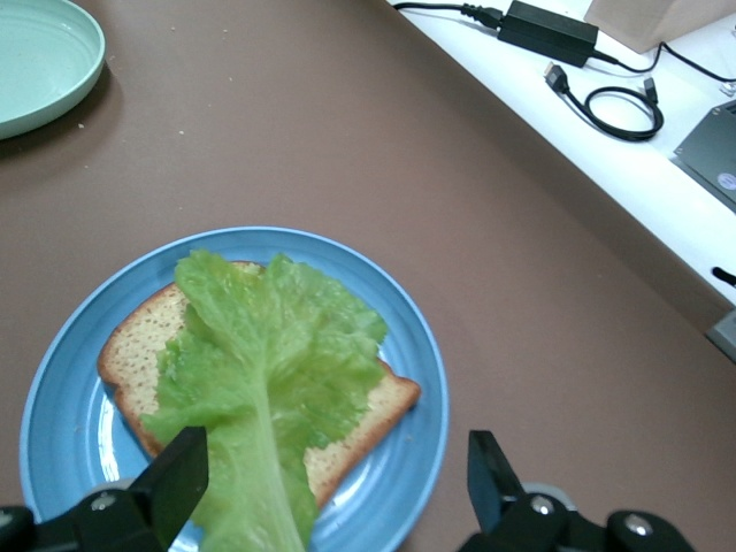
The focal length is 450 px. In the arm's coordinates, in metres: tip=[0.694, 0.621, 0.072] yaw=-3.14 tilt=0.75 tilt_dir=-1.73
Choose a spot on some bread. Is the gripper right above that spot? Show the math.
Bread: pixel (132, 346)
Going straight down, the gripper lands at: (331, 470)
Error right in the picture ≈ -0.103 m
Error up in the picture ≈ 0.056 m
Picture right, in the arm's axes = (cos(yaw), sin(yaw)) = (cos(-3.14), sin(-3.14)) = (-1.000, -0.002)
Picture up, in the arm's axes = (-sin(yaw), cos(yaw)) = (0.002, -1.000)
Move = error right * picture right + error up * picture up = -0.103 * (-1.000, -0.002) + 0.056 * (0.002, -1.000) = (0.103, -0.056) m
Goal = tip + move = (0.694, 0.621) + (0.103, -0.056) = (0.797, 0.565) m
Distance to move = sqrt(0.103^2 + (-0.056)^2) = 0.117 m
Lined up (within 0.02 m)? 0.117 >= 0.02, so no
